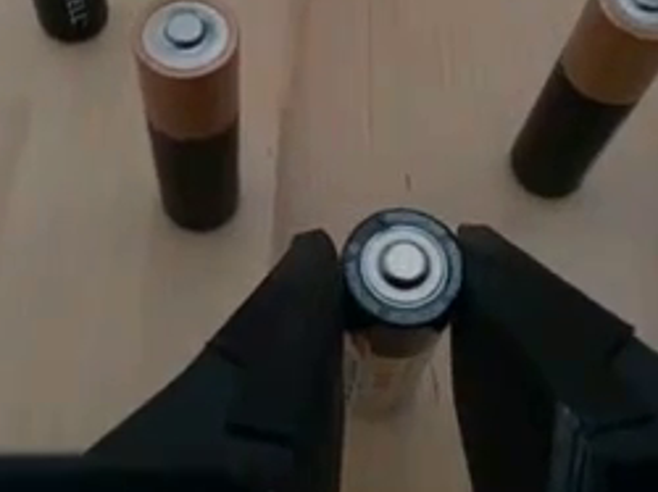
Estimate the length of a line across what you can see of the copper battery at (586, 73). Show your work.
True size ≈ 1.3 cm
Opposite edges: (561, 56), (633, 104)
Size in pixels = √((633 − 561)² + (104 − 56)²) = 87 px
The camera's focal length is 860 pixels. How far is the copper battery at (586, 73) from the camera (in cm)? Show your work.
Depth = focal length × true size ÷ size in pixels = 860 × 1.3 ÷ 87 = 12.9 cm
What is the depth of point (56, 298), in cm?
14.4
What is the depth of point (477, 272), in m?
0.09
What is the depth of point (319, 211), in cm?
15.5
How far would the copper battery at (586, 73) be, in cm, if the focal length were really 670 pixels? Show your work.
Depth = focal length × true size ÷ size in pixels = 670 × 1.3 ÷ 87 = 10.0 cm
